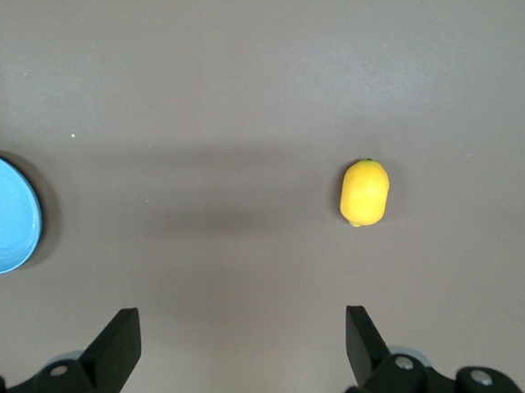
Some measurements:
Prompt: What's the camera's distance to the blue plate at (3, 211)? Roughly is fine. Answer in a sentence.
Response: The blue plate at (3, 211) appears at a camera distance of 54 centimeters.

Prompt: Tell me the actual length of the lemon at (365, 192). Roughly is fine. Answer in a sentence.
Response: Taking its longest dimension, the lemon at (365, 192) measures about 9 centimeters.

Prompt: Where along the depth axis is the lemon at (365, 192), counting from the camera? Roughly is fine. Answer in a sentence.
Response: From the look of it, the lemon at (365, 192) is 44 centimeters from the camera.

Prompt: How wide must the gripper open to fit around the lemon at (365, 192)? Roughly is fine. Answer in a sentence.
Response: The physical width of the lemon at (365, 192) comes out to 6 centimeters.

